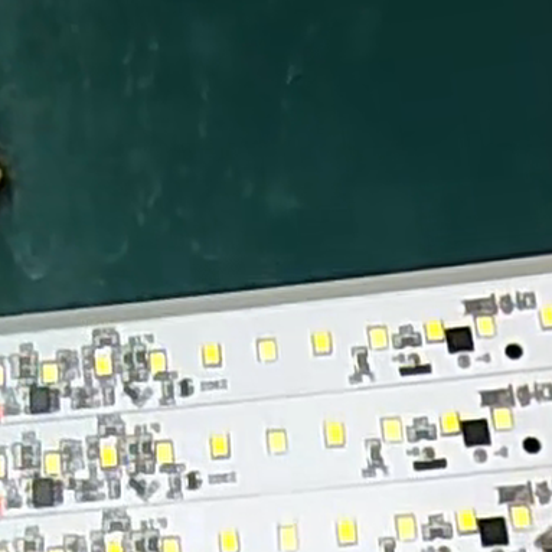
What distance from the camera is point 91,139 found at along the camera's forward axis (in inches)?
9.21

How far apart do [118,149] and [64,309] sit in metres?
0.038

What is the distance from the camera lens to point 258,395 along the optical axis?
0.670 ft

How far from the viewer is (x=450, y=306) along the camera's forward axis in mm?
210

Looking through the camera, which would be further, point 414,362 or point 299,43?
point 299,43

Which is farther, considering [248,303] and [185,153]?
[185,153]

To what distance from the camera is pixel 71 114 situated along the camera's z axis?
236 millimetres

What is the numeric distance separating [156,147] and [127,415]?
59 mm

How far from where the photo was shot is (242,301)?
0.212m

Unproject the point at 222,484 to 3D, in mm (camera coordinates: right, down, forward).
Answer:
(-9, 36, 198)

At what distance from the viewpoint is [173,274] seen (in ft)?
0.725

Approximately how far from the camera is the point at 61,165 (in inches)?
9.13

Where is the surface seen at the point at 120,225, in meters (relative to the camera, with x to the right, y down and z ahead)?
(-0.031, -0.010, 0.226)

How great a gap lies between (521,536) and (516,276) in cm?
4.7

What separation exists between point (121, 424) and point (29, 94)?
77 mm

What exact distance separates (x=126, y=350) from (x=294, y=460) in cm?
3.7

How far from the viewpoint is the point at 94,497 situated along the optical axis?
0.197m

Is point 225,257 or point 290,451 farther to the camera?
point 225,257

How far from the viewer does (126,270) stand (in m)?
0.222

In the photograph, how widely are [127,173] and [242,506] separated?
0.241ft

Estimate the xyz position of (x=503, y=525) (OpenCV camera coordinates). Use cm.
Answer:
(3.8, 4.1, 19.3)
